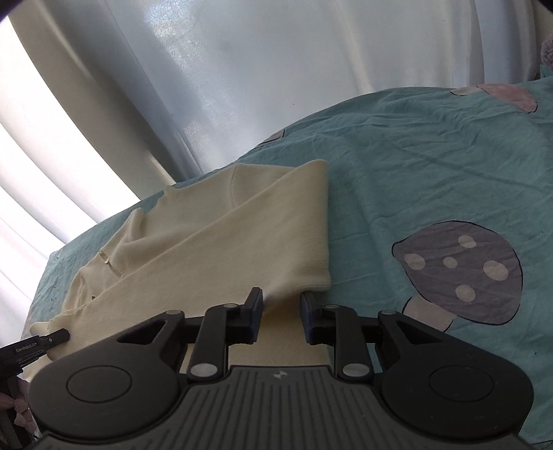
Tell me the distance between the teal sheet near <397, 156> and the point at <429, 58>. Tell me briefly.

Somewhere around 0.280 meters.

Need depth of the teal sheet near <397, 156> from the camera. Tell me briefly.

About 0.223 meters.

For this image, determine the depth of the point at <313, 115>. Tell me briefly.

0.373 meters from the camera.

Determine whether the point at <376, 143> or the point at <429, 58> is closer to the camera. Tell me briefly.

The point at <376, 143> is nearer.

Check: the point at <73, 138> nearer than 0.6 meters to camera?

yep

Is the point at <291, 98> more than 0.9 meters from where the picture was taken?

nope

